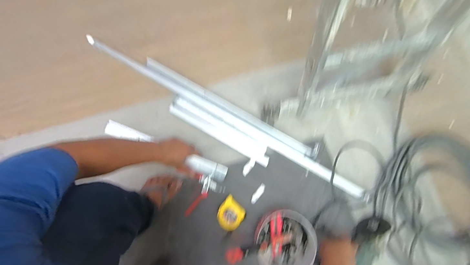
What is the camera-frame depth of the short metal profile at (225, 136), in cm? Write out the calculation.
Edges: (172, 103), (268, 158)
Actual span across the view: about 39.3 cm
Span in the image = sqrt((268 - 172)^2 + (158 - 103)^2) = 111 px
Focal length: about 210 px
Depth = focal length * actual span / span in the image = 210 * 39.3 / 111 = 74.4 cm
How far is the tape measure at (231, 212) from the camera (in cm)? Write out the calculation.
Edges: (238, 203), (220, 226)
Actual span across the view: about 9.8 cm
Span in the image = sqrt((238 - 220)^2 + (226 - 203)^2) = 29 px
Depth = focal length * actual span / span in the image = 210 * 9.8 / 29 = 71.0 cm
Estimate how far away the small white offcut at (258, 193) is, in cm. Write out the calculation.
Edges: (265, 185), (250, 202)
Actual span across the view: about 7.6 cm
Span in the image = sqrt((265 - 250)^2 + (202 - 185)^2) = 23 px
Depth = focal length * actual span / span in the image = 210 * 7.6 / 23 = 69.4 cm
